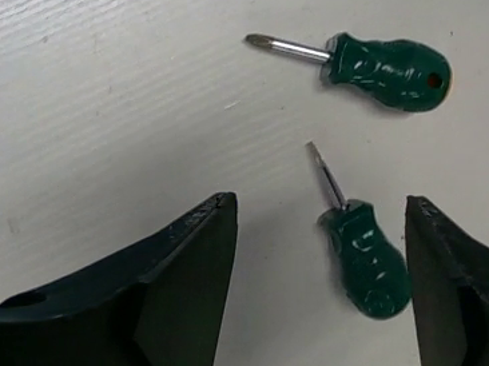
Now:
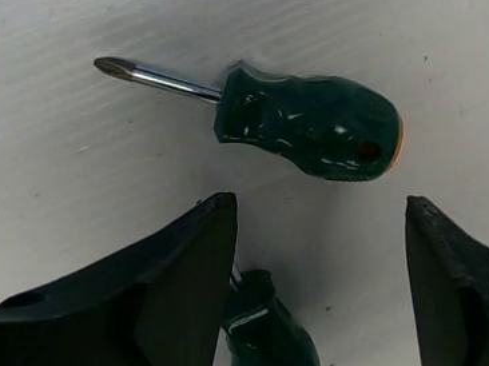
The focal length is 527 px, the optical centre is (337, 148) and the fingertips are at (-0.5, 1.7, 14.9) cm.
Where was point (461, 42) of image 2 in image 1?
[473, 21]
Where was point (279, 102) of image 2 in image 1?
[371, 54]
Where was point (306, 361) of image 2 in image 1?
[397, 262]
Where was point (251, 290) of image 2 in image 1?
[352, 207]
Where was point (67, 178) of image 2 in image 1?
[217, 130]
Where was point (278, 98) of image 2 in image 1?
[370, 51]
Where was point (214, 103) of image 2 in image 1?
[327, 61]
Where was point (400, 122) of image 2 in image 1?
[449, 64]
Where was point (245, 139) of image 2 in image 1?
[349, 82]
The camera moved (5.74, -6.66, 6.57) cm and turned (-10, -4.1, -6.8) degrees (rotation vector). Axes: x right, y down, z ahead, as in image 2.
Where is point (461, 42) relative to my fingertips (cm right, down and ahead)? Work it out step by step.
Same point in image 1: (473, 21)
Lens distortion: small
Without the rotation = (473, 21) rotated by (10, 4.1, 6.8) degrees = (544, -64)
Disparity in y = -64 - 42 = -106 px
Pixels from centre = -64 - 148 = -212 px
Depth = (focal length * move down - pixels from centre * move ahead) / disparity = (527 * (-6.66) - (-212) * 6.57) / (-106) = (-3509.82 - (-1392.84)) / (-106) = -2116.98 / (-106) = 20.0 cm
Right of the camera = (x - centre x) * depth / focal length = (461 - 337) * 20.0 / 527 = 4.7 cm
Down from the camera = (y - centre y) * depth / focal length = (42 - 148) * 20.0 / 527 = -4.0 cm
From the fingertips = (right, down, depth) - fingertips = (4.7, -4.0, 20.0) - (-0.5, 1.7, 14.9) = (5.2, -5.7, 5.1) cm
Is that point where the fingertips would close? no
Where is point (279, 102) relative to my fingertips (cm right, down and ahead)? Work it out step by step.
Same point in image 1: (371, 54)
Lens distortion: small
Without the rotation = (371, 54) rotated by (10, 4.1, 6.8) degrees = (429, -39)
Disparity in x = 429 - 279 = 150 px
Pixels from centre = 429 - 337 = 92 px
Depth = (focal length * move right - pixels from centre * move ahead) / disparity = (527 * 5.74 - 92 * 6.57) / 150 = (3024.98 - 604.44) / 150 = 2420.54 / 150 = 16.1 cm
Right of the camera = (x - centre x) * depth / focal length = (279 - 337) * 16.1 / 527 = -1.8 cm
Down from the camera = (y - centre y) * depth / focal length = (102 - 148) * 16.1 / 527 = -1.4 cm
From the fingertips = (right, down, depth) - fingertips = (-1.8, -1.4, 16.1) - (-0.5, 1.7, 14.9) = (-1.3, -3.1, 1.2) cm
Is that point where the fingertips would close? no
